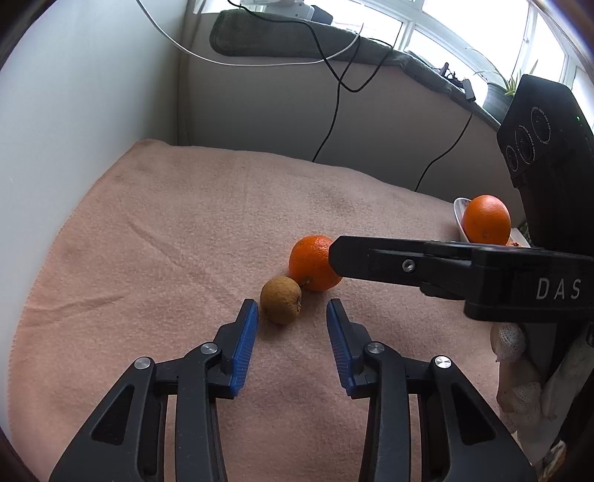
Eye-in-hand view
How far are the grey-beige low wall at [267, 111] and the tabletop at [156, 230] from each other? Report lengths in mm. ~288 mm.
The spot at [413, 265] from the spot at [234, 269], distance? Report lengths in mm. ~111 mm.
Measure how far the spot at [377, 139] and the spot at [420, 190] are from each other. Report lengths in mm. ~176 mm.
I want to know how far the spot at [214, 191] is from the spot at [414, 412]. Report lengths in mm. ~235 mm.
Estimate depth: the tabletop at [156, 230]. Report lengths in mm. ~152 mm.
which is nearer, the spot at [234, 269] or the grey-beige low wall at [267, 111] The spot at [234, 269].
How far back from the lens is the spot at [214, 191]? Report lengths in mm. ~193 mm.
